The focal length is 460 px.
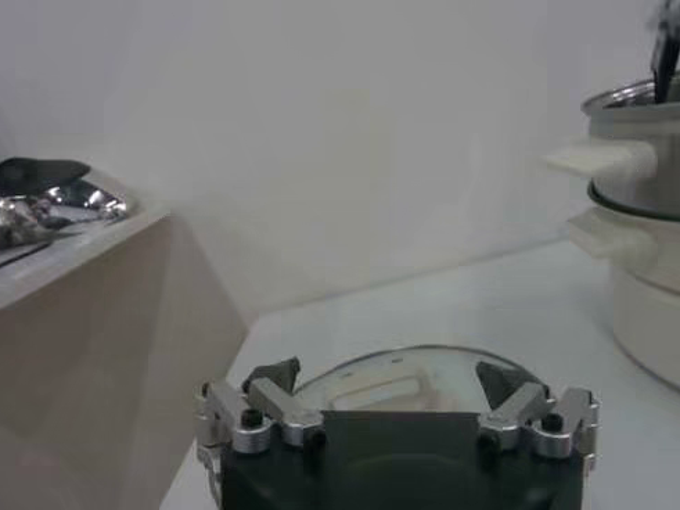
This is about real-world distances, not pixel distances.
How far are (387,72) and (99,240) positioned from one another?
412 millimetres

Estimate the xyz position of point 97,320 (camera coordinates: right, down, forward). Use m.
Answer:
(-0.395, 0.108, 0.771)

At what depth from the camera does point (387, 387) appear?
0.345 metres

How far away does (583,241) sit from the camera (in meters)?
0.335

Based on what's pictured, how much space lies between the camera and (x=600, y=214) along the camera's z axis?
34.1cm

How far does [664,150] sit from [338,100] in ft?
1.429

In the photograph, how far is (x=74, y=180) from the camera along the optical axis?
622 mm

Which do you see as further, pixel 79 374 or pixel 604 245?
pixel 79 374

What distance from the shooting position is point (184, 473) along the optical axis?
42.8cm

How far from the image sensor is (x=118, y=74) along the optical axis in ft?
2.100

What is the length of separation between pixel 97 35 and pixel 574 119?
2.141ft

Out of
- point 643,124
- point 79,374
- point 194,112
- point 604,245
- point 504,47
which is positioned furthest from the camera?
point 79,374

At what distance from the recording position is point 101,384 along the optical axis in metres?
0.810

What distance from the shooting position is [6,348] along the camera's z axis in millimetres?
797

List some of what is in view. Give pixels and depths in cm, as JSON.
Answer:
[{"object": "cover", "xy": [356, 390], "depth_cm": 35.0}]

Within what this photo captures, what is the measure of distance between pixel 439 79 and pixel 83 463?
35.63 inches

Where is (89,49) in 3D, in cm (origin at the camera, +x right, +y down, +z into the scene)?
(-33.5, -27.6, 63.3)

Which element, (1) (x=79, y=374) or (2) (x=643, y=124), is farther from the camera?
(1) (x=79, y=374)
